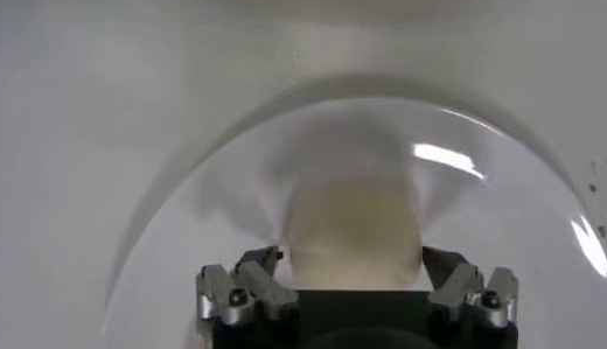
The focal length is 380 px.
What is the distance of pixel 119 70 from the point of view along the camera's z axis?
248 millimetres

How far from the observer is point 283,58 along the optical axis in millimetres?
250

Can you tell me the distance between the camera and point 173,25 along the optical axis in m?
0.250

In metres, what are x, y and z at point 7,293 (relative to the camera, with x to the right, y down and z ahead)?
(-0.173, 0.070, 0.239)

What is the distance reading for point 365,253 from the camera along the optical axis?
9.35 inches

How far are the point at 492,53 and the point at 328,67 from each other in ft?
0.381

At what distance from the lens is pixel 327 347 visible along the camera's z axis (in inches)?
5.10

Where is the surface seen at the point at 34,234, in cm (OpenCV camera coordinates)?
(-16.1, 3.5, 24.2)

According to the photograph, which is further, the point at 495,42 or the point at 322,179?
the point at 495,42

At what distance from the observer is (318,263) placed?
0.237 m

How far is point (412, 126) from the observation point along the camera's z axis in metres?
0.223

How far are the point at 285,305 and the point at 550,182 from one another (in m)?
0.180

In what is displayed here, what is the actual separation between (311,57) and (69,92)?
0.152m

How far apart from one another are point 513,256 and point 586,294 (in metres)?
0.056

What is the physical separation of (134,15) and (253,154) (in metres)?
0.123

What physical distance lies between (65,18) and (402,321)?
10.41 inches

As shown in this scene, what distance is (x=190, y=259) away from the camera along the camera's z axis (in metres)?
0.228

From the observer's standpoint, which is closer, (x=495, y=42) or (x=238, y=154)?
(x=238, y=154)

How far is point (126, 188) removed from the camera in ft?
0.802

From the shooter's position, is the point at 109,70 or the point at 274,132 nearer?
the point at 274,132

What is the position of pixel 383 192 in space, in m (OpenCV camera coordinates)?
(0.050, 0.011, 0.236)
